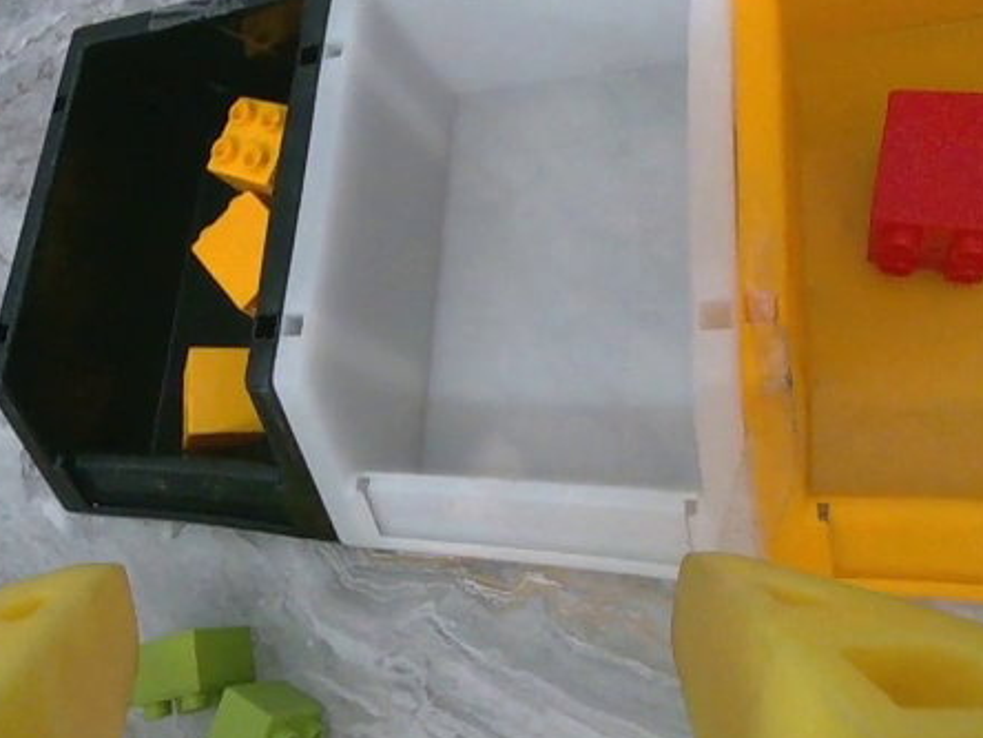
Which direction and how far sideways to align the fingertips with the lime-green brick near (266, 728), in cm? left: 3.9
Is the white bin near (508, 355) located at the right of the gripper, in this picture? Yes
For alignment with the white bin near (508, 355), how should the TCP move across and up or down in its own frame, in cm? right: 3.8, down: 7.8
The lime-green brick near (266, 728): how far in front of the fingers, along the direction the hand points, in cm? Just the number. 10.6
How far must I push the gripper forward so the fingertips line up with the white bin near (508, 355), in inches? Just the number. 7.2
